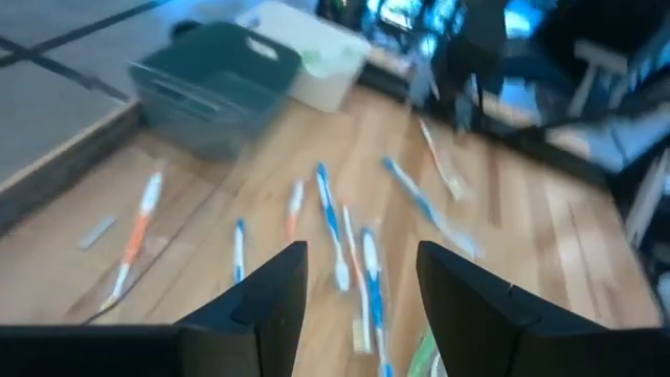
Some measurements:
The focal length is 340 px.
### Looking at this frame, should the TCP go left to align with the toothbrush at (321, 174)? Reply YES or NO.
YES

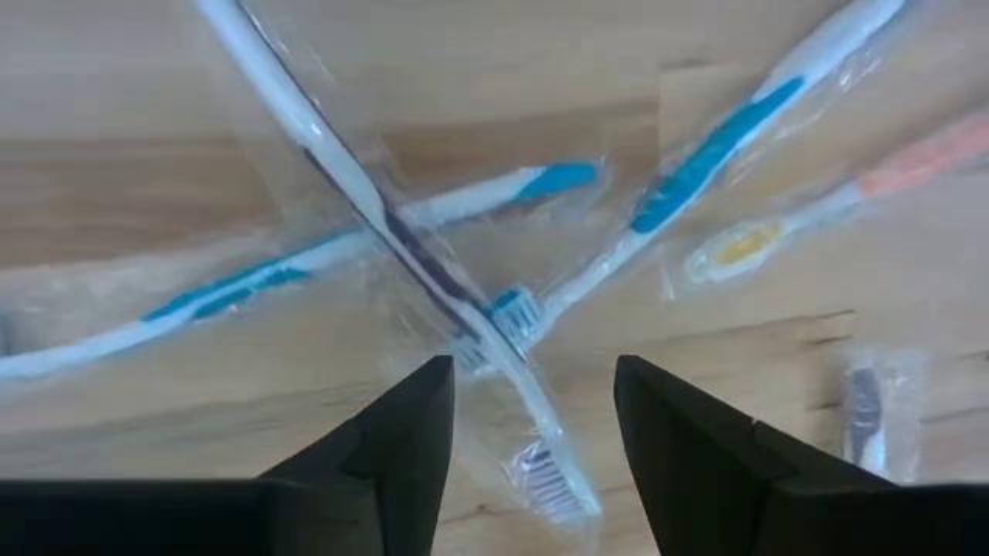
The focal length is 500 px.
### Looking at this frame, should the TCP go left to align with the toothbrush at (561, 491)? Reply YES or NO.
NO

